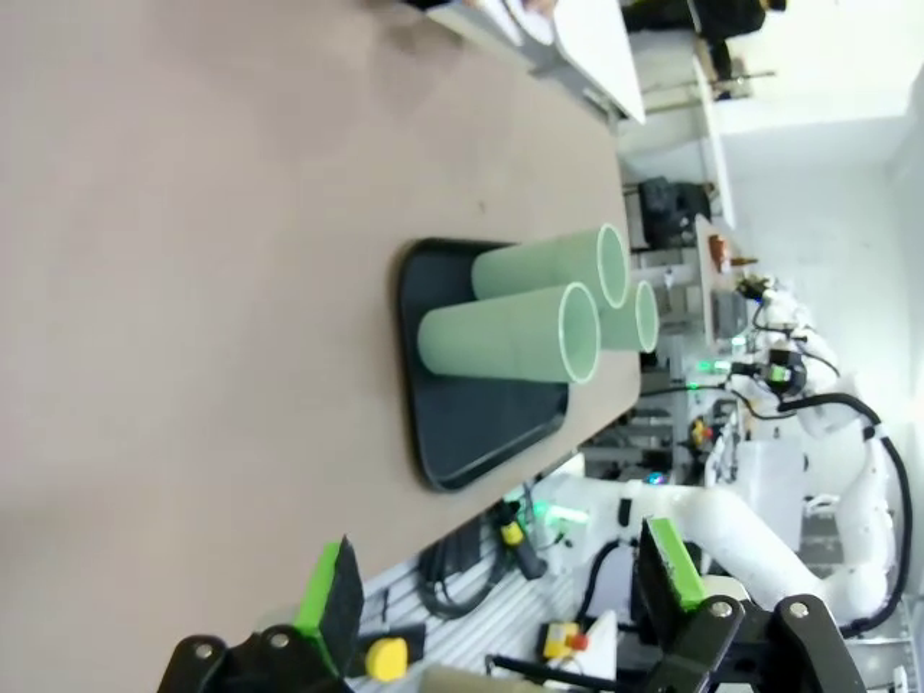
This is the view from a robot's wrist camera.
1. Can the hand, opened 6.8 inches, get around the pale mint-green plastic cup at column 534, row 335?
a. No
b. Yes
b
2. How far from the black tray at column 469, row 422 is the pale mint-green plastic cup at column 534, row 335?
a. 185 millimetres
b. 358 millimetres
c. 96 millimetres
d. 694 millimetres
a
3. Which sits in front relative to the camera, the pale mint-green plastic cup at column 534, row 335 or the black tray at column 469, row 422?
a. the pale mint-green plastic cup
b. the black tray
a
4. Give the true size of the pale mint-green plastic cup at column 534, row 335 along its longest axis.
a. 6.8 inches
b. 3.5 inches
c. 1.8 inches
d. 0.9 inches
a
